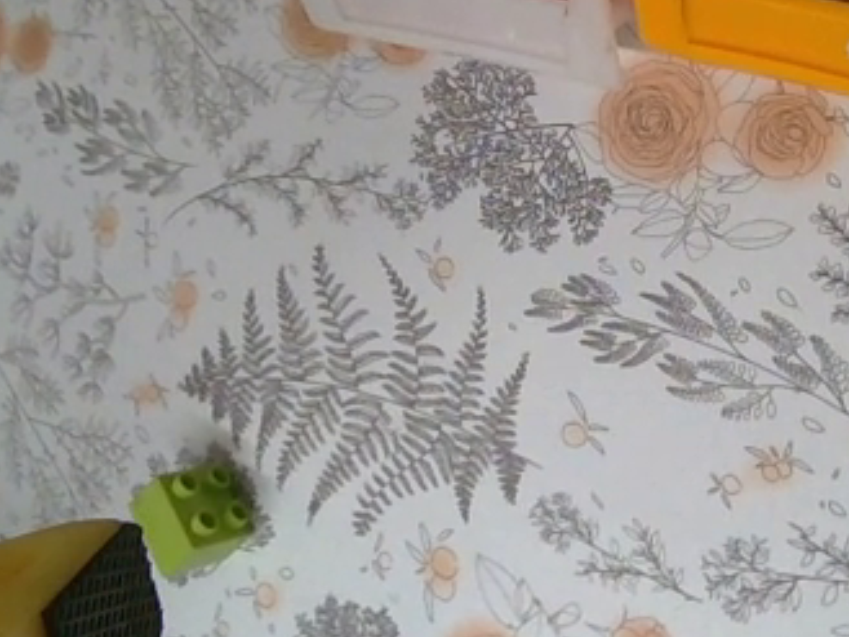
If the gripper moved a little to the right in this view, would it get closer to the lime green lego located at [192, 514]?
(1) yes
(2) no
2
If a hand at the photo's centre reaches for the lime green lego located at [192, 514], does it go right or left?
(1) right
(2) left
2
